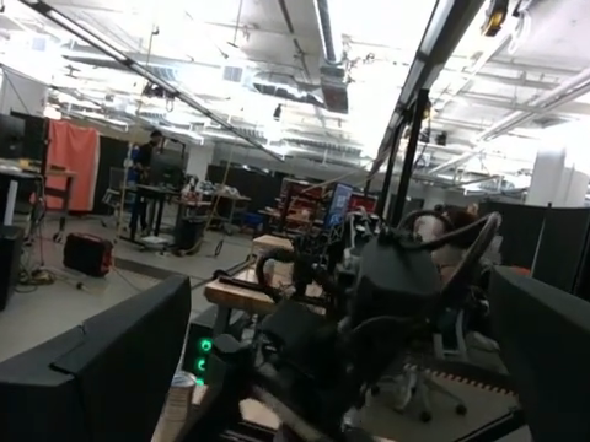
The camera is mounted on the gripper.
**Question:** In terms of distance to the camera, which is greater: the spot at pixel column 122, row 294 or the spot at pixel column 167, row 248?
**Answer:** the spot at pixel column 167, row 248

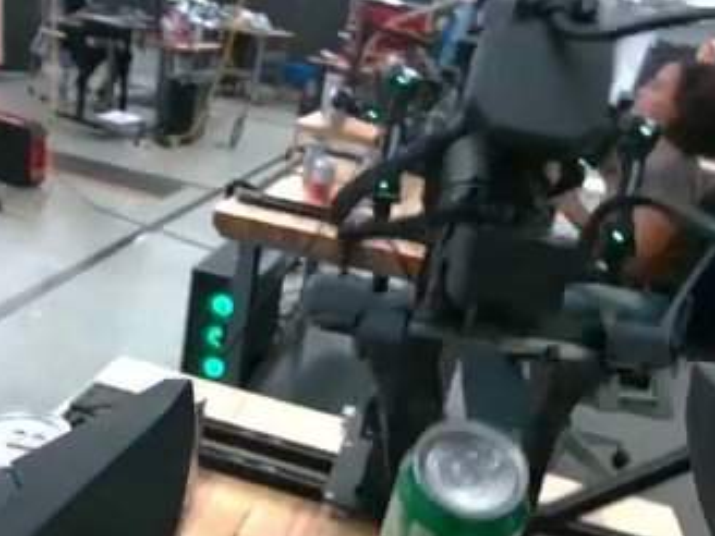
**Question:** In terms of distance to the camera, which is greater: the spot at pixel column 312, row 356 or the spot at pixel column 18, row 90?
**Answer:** the spot at pixel column 18, row 90

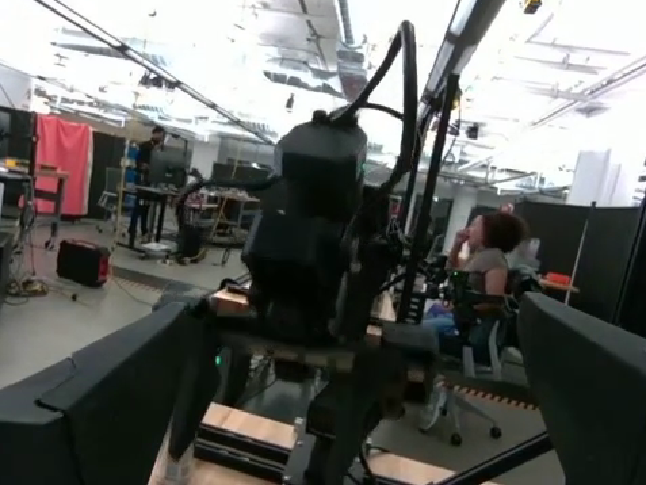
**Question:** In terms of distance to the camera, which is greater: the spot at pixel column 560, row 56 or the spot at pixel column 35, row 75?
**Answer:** the spot at pixel column 35, row 75

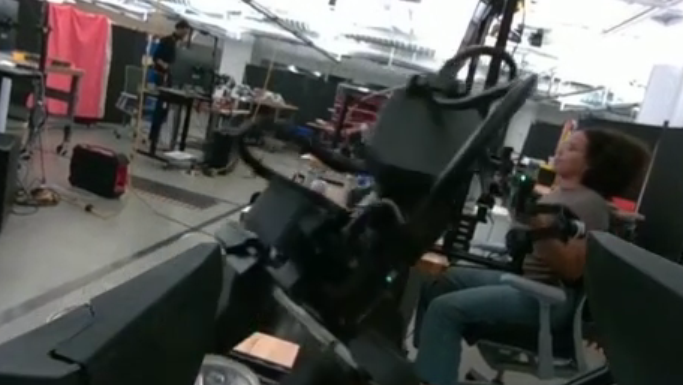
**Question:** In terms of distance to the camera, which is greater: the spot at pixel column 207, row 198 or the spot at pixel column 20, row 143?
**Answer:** the spot at pixel column 207, row 198

